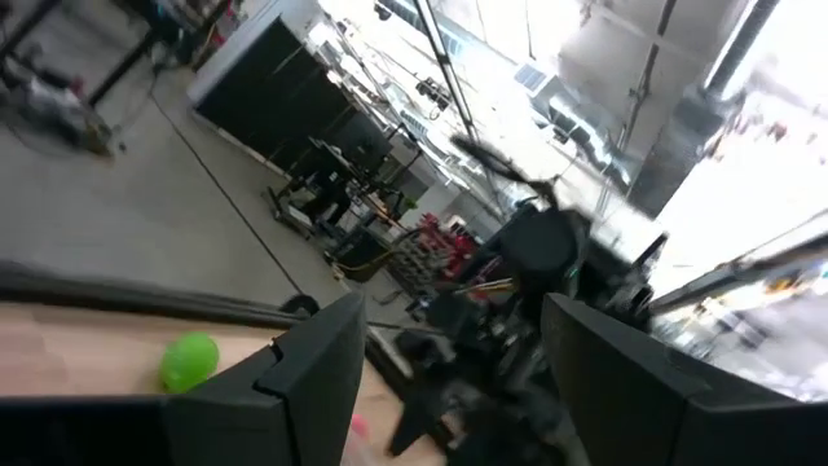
**Question:** To point directly at the lime-green round fruit, which way does the arm need to shift in the wrist camera view, upward or downward? Answer in a sentence.
**Answer:** Go down to aim at the lime-green round fruit.

**Question:** Along the tool's pointing axis, how far past the tip is the lime-green round fruit? Roughly is fine. Tell me briefly.
**Answer:** Approximately 258 millimetres.

**Question:** how much do we shift the wrist sideways to center the fingers on the lime-green round fruit
Roughly is fine. Tell me briefly.
**Answer:** 241 millimetres left, more or less.

